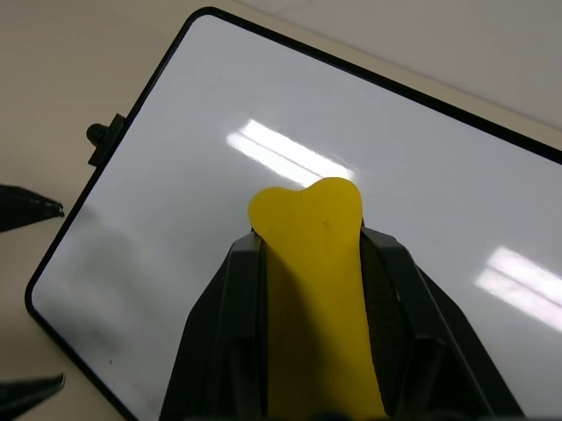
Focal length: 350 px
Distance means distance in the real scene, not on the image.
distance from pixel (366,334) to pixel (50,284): 17.7 centimeters
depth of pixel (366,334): 8.5 centimeters
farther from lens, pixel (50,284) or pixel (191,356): pixel (50,284)
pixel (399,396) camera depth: 6.8 centimeters
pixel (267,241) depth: 9.4 centimeters
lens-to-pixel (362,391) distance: 8.2 centimeters
